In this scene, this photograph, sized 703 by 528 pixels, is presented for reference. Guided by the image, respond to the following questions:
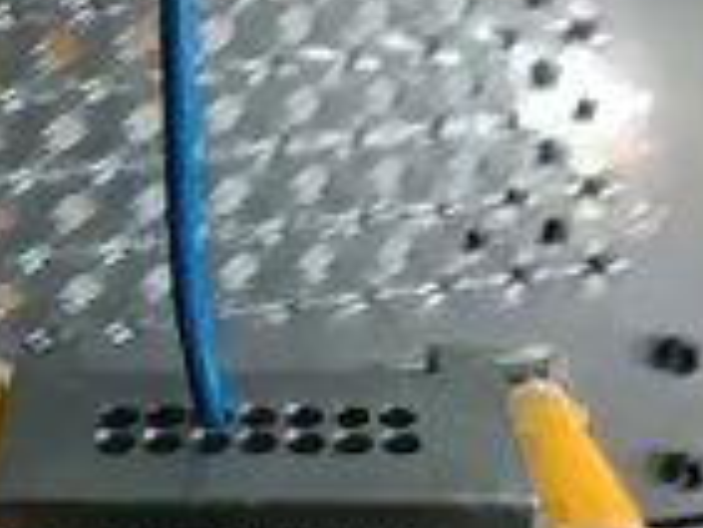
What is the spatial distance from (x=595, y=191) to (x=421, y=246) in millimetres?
47

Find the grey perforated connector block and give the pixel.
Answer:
(251, 485)

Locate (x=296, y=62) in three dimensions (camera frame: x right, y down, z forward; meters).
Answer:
(-0.013, -0.050, 0.368)

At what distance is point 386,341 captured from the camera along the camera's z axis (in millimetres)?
382

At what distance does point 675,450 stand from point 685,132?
0.082 metres

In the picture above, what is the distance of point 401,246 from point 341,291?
0.019m

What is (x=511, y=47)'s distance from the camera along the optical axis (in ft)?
1.234

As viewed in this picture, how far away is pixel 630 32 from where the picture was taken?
0.380 meters

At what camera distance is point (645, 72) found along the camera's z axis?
1.253 ft

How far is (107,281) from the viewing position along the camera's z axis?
1.211 ft

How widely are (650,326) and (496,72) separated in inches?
3.03

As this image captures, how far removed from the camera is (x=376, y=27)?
1.214 feet

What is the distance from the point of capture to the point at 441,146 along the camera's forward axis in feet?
1.236

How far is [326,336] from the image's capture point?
379 millimetres

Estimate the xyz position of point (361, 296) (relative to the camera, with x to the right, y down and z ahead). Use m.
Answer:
(0.002, 0.008, 0.380)
